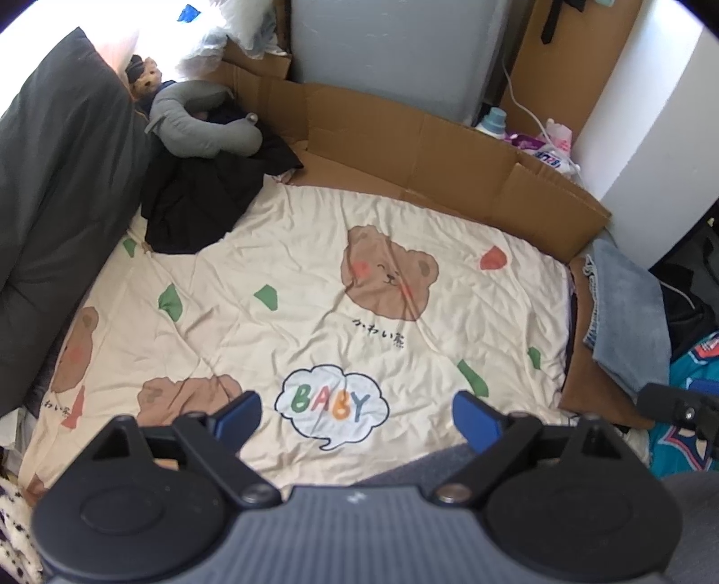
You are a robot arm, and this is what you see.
the grey neck pillow near (x=197, y=126) distance to camera: 56 cm
the spot at (x=296, y=316)/the spot at (x=388, y=142) farther from lens: the spot at (x=388, y=142)
the crumpled black garment near (x=202, y=197) distance from lens: 61 cm
